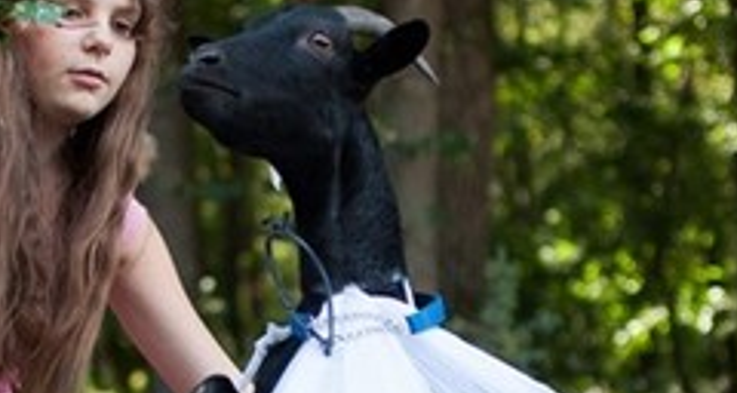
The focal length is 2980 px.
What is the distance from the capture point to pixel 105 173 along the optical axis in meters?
3.96

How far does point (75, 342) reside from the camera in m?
3.95

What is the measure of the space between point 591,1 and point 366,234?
17.1 meters

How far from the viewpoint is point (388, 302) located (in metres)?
4.15

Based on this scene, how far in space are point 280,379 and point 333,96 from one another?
16.6 inches

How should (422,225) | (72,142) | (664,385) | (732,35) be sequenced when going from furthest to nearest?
(664,385), (732,35), (422,225), (72,142)

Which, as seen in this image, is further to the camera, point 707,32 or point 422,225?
point 707,32

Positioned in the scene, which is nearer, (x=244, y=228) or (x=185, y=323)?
(x=185, y=323)

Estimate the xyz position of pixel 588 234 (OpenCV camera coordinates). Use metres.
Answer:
(1.47, 0.26, 20.06)

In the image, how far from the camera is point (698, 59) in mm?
19716

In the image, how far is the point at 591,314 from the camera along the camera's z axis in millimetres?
20314

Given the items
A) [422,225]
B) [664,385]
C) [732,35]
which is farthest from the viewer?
[664,385]

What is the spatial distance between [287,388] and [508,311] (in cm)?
818

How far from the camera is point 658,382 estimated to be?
1979 cm

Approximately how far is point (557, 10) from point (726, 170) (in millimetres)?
1904

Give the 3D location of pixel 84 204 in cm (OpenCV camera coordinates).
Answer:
(-38, 1, 396)

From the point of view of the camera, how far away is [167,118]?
1336 cm

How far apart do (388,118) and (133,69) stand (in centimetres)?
725

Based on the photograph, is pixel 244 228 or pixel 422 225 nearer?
pixel 422 225

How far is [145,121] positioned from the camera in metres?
4.00

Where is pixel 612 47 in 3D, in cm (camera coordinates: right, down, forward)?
(168, -103, 2064)

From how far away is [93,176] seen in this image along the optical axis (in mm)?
3976

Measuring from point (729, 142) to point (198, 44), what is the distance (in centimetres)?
1361
